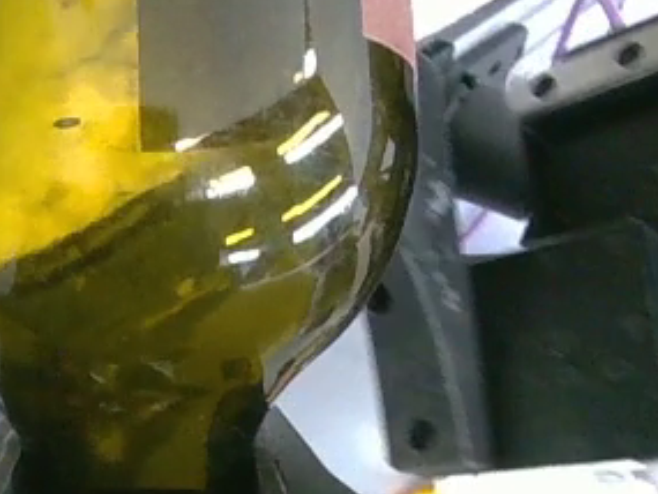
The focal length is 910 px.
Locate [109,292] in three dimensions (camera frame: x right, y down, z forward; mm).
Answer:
(-22, 5, 91)

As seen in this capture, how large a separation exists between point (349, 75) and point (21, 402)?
2.04 inches

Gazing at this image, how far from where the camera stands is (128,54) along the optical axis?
8.6 cm

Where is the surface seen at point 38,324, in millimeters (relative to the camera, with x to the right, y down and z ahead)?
(-31, 8, 92)

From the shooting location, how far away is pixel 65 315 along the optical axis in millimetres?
91

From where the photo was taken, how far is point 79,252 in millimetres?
89

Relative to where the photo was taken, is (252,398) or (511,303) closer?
(252,398)

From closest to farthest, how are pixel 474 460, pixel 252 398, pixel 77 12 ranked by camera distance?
1. pixel 77 12
2. pixel 252 398
3. pixel 474 460

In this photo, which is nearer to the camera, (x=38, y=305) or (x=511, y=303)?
(x=38, y=305)

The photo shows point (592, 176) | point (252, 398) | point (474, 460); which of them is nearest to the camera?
point (252, 398)

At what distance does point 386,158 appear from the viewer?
0.107m

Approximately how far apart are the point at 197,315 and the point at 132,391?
0.040ft

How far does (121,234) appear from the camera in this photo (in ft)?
0.291

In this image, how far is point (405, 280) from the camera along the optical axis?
200 millimetres

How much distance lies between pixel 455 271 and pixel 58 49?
0.140 m

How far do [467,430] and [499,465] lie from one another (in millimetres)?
14

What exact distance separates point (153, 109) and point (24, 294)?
2.3 centimetres

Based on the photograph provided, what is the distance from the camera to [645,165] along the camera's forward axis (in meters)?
0.221

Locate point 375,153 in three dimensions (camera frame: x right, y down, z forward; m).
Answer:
(0.005, -0.010, 0.104)

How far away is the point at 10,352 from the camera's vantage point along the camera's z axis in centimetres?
9.4

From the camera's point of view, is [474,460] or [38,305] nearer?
[38,305]

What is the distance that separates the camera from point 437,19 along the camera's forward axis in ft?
1.565
